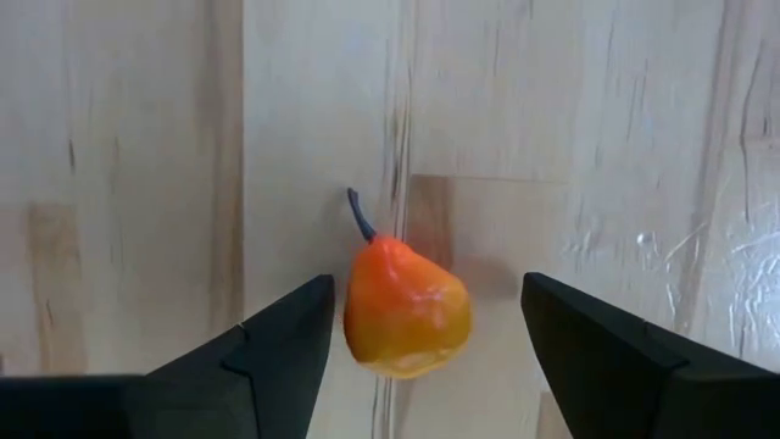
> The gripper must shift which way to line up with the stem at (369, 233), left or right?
I'm going with left.
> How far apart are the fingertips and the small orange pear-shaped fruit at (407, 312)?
Estimated at 1.0 inches.
